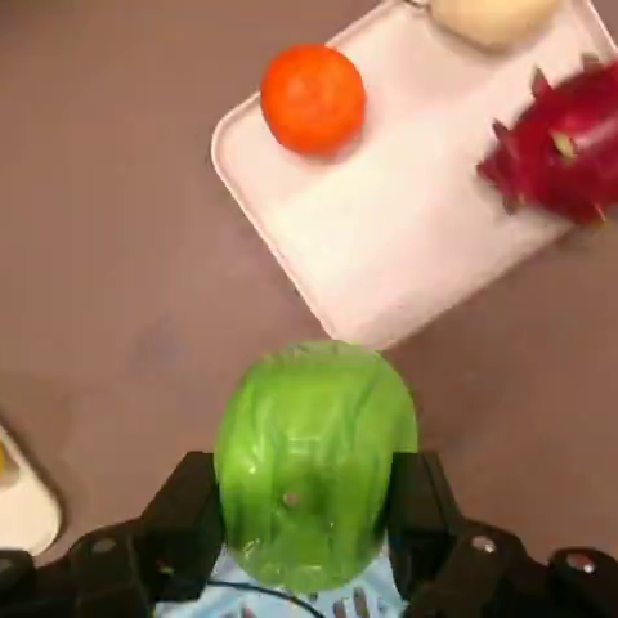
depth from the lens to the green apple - 11.8 cm
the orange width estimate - 7.0 cm
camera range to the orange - 32.0 cm
